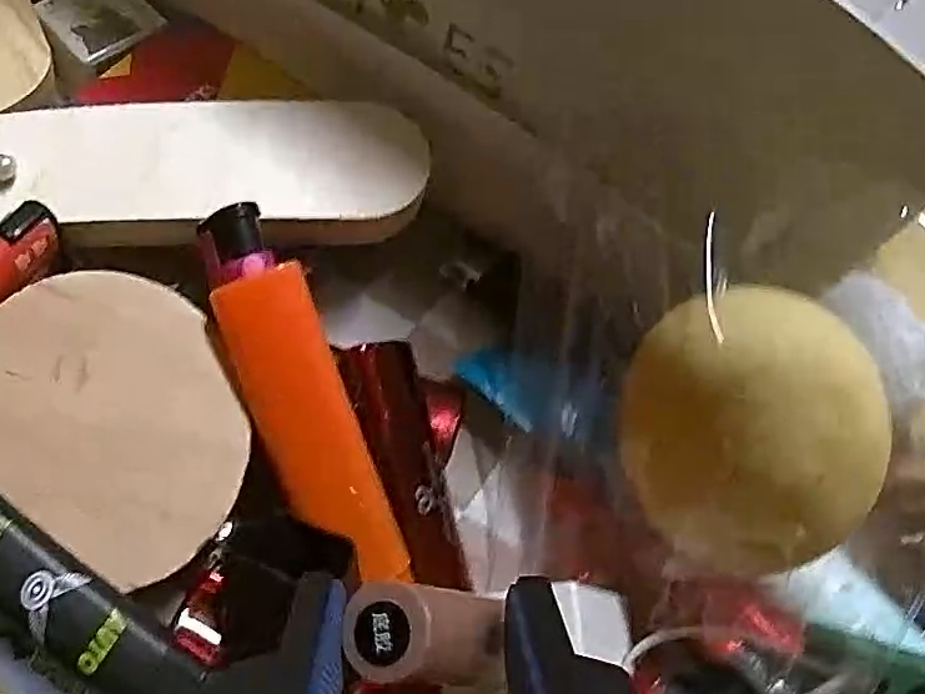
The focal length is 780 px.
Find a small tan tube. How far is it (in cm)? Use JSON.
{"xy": [431, 637], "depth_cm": 11.8}
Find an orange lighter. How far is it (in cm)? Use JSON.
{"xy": [295, 405], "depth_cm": 13.9}
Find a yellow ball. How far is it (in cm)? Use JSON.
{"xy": [748, 416], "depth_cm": 12.4}
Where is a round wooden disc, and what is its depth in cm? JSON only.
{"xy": [94, 416], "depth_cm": 13.2}
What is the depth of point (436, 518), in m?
0.155
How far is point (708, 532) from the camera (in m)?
0.135
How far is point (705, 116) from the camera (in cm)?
13.2
